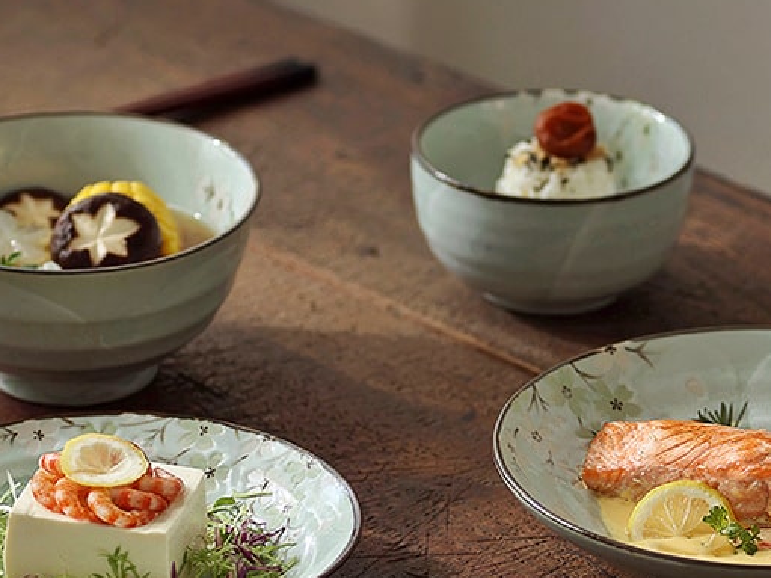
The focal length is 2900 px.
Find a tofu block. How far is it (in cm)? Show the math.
Pixel: (98, 541)
Edge pixels: (3, 551), (205, 521)
Span in pixels = √((205 − 3)² + (551 − 521)²) = 204 px
True span ≈ 7.2 cm
Distance = focal length × true span ÷ span in pixels = 2900 × 7.2 ÷ 204 = 102.4 cm
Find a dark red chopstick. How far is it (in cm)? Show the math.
Pixel: (227, 89)
Edge pixels: (116, 109), (316, 68)
Span in pixels = √((316 − 116)² + (109 − 68)²) = 204 px
True span ≈ 10.5 cm
Distance = focal length × true span ÷ span in pixels = 2900 × 10.5 ÷ 204 = 149.3 cm
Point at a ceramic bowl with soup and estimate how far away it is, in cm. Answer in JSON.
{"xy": [68, 302], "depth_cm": 115.4}
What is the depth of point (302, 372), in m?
1.24
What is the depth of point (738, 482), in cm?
108.2
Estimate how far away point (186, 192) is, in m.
1.29
